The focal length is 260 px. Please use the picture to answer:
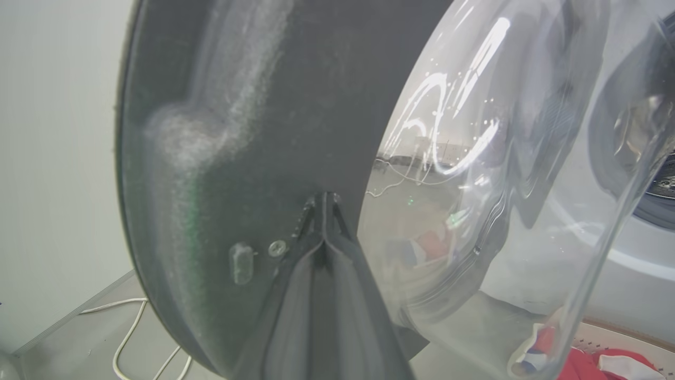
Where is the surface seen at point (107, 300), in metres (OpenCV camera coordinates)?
(-0.648, 0.333, 0.713)

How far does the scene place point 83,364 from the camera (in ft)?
1.851

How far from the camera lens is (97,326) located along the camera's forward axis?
647 millimetres

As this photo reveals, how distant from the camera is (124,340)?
2.025 ft

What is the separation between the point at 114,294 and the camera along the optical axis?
72.7 centimetres

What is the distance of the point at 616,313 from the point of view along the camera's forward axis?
16.06 inches

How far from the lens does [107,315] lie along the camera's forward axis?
26.56 inches

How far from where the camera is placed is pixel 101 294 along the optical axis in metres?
0.721

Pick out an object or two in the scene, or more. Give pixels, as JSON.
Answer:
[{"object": "pale wall", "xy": [53, 158]}]

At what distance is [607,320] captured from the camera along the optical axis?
413 millimetres
